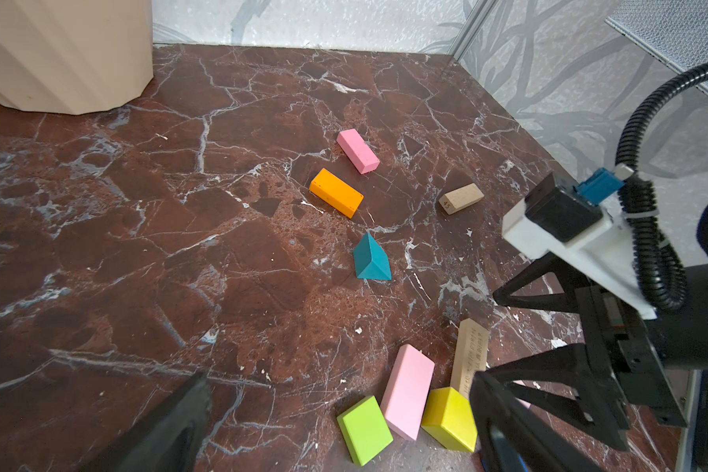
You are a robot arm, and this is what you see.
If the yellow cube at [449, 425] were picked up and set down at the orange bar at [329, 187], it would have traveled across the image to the left.
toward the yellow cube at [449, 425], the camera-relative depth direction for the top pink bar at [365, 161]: closer
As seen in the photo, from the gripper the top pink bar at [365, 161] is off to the right.
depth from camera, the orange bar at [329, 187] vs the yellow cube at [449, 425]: farther
